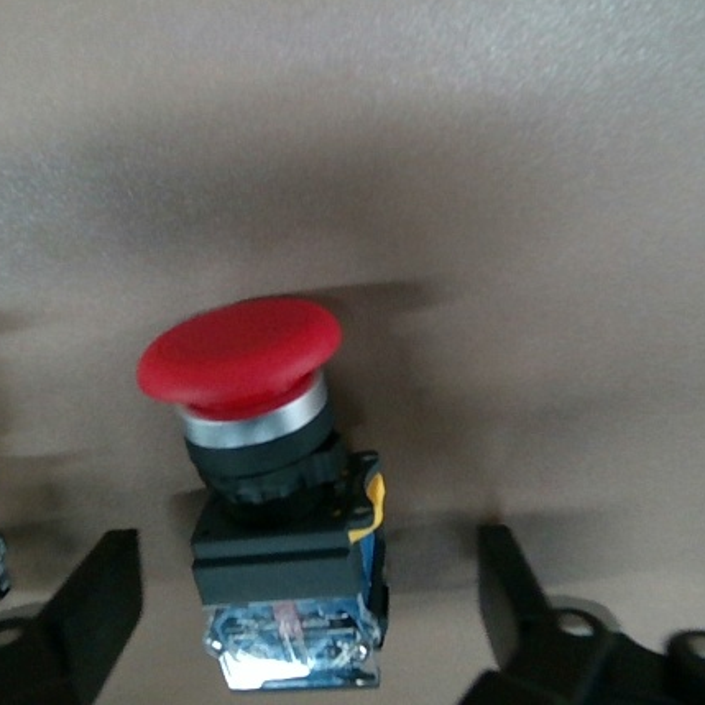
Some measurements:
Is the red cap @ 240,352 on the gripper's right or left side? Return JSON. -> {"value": "left"}
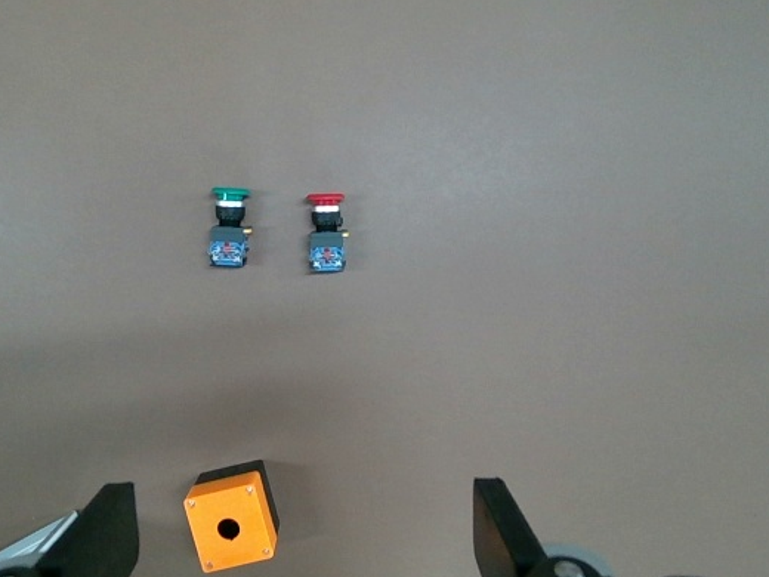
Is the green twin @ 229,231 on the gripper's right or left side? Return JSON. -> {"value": "left"}
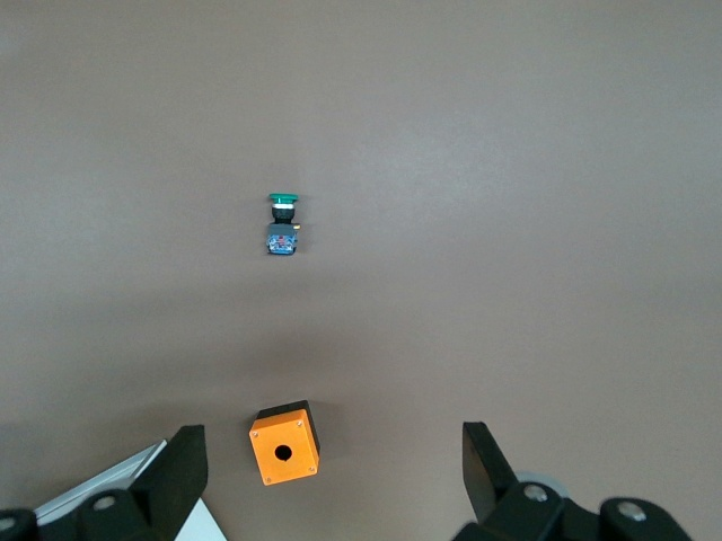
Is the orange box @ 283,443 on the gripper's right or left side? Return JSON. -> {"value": "left"}
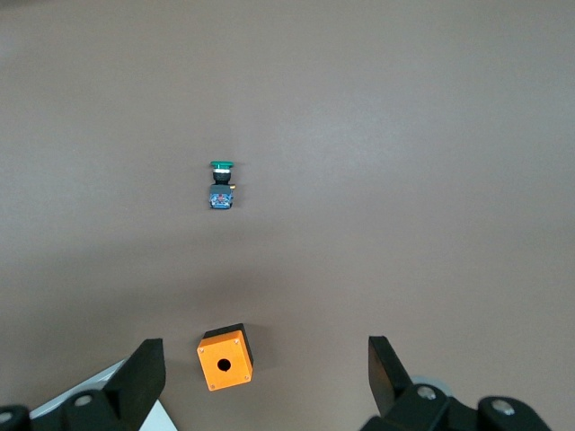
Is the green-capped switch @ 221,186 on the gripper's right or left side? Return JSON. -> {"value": "left"}
